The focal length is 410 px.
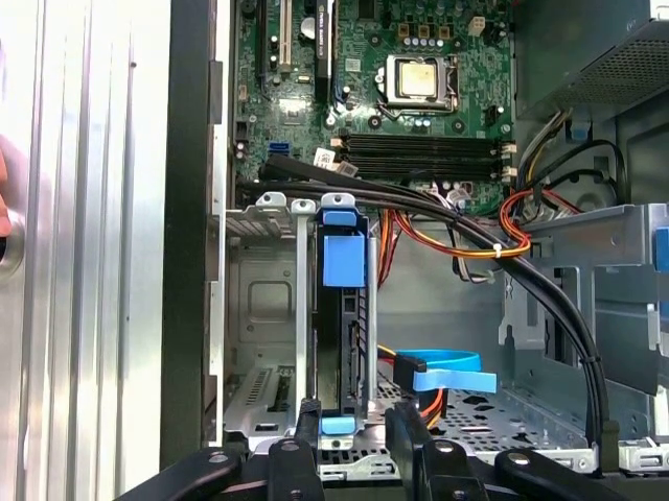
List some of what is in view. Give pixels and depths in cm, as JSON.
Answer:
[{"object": "drive cage", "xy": [267, 304], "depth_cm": 35.8}]

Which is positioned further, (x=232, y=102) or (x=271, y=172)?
(x=232, y=102)

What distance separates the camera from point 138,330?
35.5 centimetres

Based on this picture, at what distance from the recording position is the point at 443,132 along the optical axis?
1.192ft

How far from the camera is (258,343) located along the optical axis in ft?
1.166

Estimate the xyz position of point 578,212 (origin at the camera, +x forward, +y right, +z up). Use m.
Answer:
(0.326, 0.194, 0.035)

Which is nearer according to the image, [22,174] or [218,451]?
[218,451]

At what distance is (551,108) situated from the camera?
35.4 cm

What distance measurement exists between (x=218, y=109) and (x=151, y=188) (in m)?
0.195

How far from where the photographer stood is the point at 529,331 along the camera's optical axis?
12.49 inches

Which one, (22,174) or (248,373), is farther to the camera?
(22,174)

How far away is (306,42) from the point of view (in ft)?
1.168

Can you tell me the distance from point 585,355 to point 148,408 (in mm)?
335

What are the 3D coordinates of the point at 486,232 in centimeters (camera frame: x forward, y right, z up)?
(29.1, 10.7, 1.7)

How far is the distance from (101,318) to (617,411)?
1.263ft

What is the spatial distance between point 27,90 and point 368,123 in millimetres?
298

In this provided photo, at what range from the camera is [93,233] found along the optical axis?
0.355 m

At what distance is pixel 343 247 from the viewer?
0.693ft
